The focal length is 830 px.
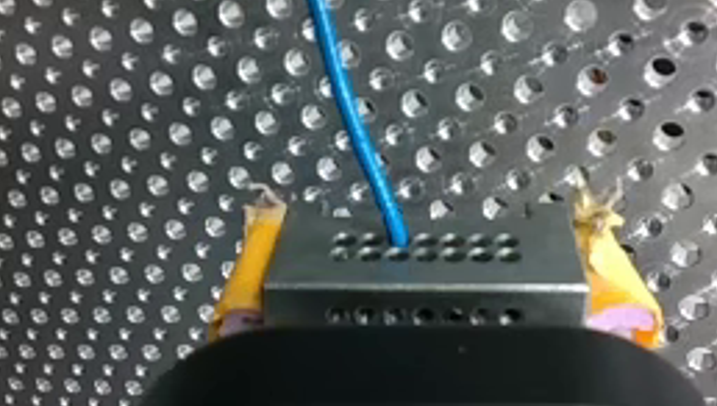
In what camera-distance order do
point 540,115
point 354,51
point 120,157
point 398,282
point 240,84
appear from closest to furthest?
point 398,282
point 540,115
point 354,51
point 240,84
point 120,157

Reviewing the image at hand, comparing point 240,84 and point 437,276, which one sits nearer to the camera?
point 437,276

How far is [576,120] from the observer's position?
25.6 cm

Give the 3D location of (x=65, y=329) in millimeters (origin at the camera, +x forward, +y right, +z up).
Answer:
(416, -140, -61)

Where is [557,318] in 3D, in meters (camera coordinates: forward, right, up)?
(0.105, 0.025, -0.015)

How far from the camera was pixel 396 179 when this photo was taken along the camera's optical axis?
11.58 inches

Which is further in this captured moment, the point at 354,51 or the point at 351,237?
the point at 354,51

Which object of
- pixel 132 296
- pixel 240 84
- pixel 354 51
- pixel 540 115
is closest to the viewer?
pixel 540 115

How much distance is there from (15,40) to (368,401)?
1.007 feet

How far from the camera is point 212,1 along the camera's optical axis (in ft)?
0.96

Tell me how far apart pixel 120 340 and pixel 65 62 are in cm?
13.6

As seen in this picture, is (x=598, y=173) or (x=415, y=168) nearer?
(x=598, y=173)

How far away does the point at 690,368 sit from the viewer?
0.28 metres

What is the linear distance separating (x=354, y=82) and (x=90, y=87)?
0.382 ft

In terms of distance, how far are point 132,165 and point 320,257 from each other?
0.26 m

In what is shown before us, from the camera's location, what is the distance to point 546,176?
0.27 metres

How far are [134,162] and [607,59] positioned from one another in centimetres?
20.0

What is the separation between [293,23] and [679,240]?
14.6cm

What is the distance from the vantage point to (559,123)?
0.849ft

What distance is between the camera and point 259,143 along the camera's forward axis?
1.025 feet

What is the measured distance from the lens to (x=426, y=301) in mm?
106

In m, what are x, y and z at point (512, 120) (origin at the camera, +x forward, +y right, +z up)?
(0.269, 0.050, 0.027)

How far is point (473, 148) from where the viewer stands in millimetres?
276
